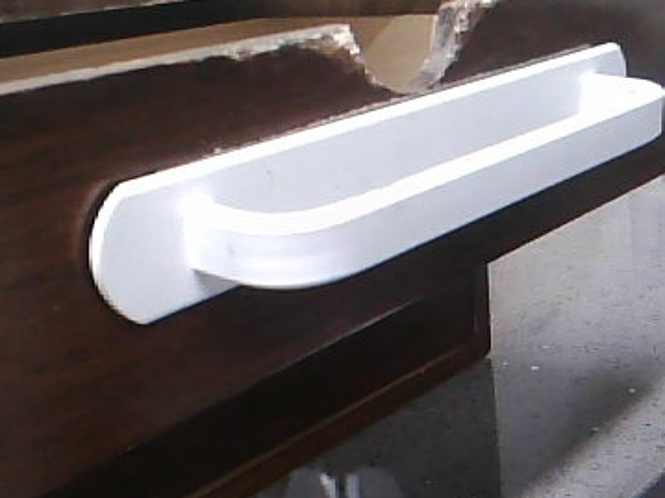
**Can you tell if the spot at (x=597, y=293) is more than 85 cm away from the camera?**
no

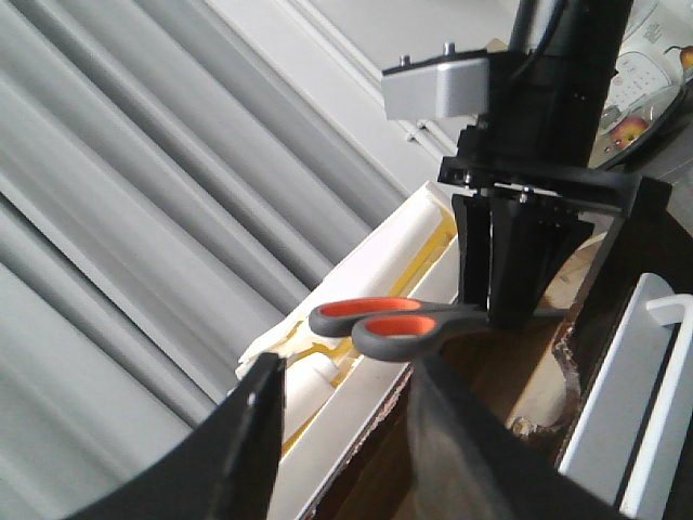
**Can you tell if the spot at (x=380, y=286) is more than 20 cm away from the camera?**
yes

